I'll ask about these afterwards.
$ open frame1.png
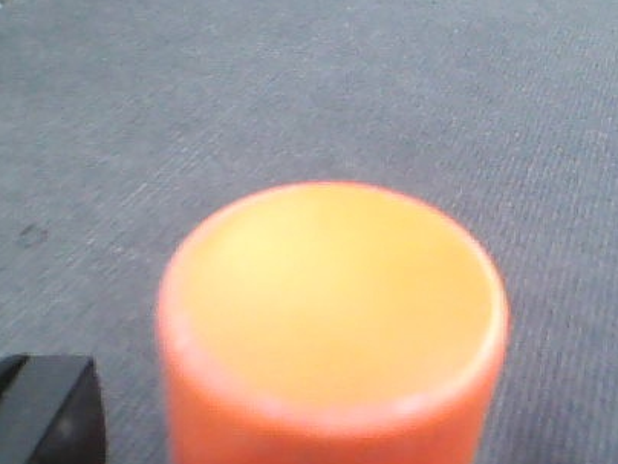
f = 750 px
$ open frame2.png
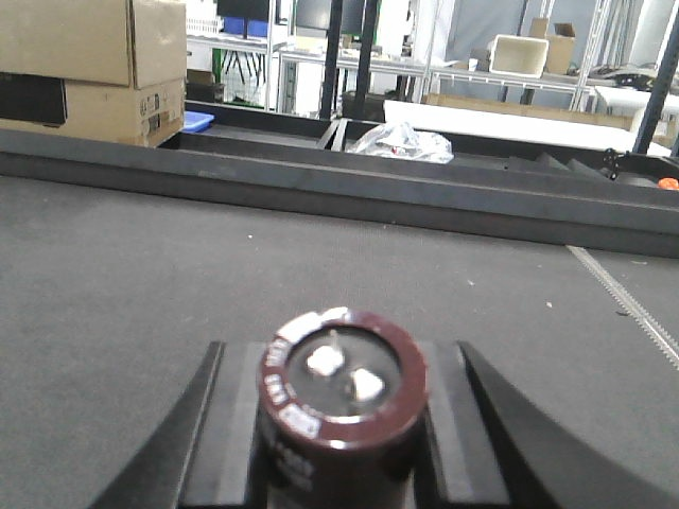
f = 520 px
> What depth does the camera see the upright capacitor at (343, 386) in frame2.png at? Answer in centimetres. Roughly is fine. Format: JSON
{"answer_cm": 9}
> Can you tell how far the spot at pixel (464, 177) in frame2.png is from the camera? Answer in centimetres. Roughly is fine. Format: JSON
{"answer_cm": 105}
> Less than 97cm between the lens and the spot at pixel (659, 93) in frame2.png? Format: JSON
{"answer": false}
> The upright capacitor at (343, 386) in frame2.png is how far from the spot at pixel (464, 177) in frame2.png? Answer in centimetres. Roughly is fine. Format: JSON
{"answer_cm": 100}
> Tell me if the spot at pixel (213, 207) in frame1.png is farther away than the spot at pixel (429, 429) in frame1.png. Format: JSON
{"answer": true}
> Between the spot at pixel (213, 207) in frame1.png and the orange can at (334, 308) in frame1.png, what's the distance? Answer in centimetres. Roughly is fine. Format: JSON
{"answer_cm": 13}
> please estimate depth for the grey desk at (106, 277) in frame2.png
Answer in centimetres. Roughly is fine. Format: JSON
{"answer_cm": 59}
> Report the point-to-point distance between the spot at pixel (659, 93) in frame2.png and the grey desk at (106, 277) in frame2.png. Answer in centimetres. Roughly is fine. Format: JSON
{"answer_cm": 181}
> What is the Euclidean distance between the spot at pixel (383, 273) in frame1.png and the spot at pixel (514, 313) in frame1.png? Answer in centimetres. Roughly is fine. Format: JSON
{"answer_cm": 10}
